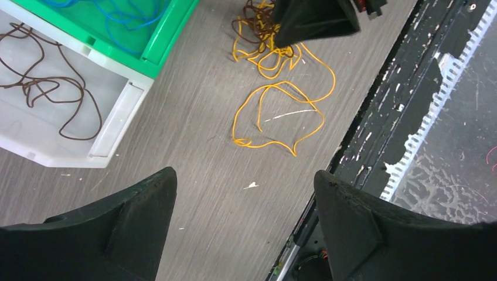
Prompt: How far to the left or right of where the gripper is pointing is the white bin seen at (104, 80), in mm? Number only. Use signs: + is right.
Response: -169

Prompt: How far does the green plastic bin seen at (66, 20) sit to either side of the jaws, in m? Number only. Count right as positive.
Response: -0.154

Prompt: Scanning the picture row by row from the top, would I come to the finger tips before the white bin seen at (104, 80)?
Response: No.

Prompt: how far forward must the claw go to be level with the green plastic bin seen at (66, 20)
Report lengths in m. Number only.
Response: 0.136

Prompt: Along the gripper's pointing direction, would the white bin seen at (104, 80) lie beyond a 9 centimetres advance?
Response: Yes.

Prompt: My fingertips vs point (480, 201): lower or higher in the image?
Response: Higher.

